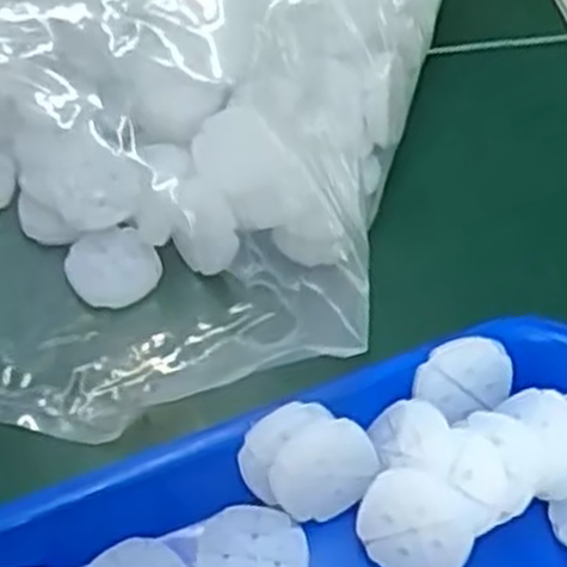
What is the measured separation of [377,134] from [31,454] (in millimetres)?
191

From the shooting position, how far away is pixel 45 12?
1.075 ft

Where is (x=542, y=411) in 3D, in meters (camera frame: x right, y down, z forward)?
(0.085, 0.043, 0.320)

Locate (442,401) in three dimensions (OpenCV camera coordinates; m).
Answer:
(0.053, 0.040, 0.322)

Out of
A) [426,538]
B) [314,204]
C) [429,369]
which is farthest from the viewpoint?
[314,204]

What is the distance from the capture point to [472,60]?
18.66 inches

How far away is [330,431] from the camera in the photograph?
0.301 metres

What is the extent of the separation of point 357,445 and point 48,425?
0.379 ft

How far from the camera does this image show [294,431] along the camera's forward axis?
0.983 feet

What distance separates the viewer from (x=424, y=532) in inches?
11.33

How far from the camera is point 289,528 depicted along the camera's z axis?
30.5 cm

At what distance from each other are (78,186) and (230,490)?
14.9 centimetres

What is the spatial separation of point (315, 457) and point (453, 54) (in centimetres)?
24.5

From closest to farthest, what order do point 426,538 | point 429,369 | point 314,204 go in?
point 426,538, point 429,369, point 314,204

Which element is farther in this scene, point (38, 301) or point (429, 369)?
point (38, 301)

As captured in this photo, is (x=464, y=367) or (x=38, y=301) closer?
(x=464, y=367)

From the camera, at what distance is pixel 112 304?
14.81 inches

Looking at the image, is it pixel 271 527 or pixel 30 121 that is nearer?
pixel 271 527

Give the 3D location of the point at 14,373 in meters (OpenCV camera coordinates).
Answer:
(-0.102, 0.034, 0.354)

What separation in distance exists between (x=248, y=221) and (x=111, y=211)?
0.056m

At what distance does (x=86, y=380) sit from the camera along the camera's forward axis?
35.1cm

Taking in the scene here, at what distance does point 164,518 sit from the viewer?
305 millimetres

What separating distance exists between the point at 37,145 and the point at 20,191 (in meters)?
0.022
